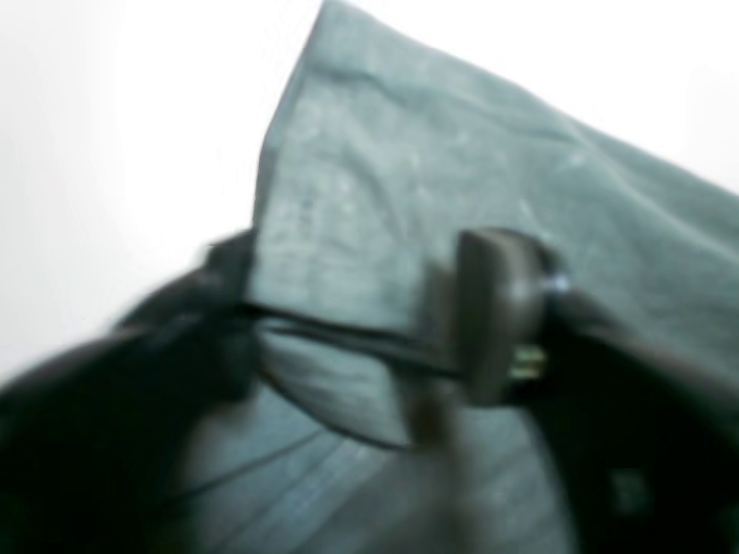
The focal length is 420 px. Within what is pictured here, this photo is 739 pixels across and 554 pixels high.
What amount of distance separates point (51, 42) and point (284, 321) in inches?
4.94

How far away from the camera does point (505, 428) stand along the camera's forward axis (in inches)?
5.05

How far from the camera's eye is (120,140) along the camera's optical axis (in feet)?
0.462

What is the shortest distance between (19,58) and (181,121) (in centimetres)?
5.7

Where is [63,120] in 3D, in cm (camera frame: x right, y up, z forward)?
(-10.3, 5.3, 13.9)

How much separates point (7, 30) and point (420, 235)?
0.510ft

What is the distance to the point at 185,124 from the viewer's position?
5.66 inches

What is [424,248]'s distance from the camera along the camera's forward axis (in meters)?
0.136

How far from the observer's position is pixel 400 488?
0.127 meters

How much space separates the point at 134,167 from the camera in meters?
0.141

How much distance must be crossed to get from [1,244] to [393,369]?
0.133 meters

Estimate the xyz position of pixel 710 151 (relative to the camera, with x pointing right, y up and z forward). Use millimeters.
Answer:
(134, 50, 165)

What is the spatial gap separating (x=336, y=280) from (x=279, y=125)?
0.055 m

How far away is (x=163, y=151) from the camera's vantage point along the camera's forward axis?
0.467 ft

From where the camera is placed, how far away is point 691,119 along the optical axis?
16.5 cm

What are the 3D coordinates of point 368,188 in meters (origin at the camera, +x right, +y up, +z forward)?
(0.000, 0.028, 0.135)

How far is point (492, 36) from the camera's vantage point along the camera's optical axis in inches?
6.24

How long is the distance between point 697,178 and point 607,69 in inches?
2.13
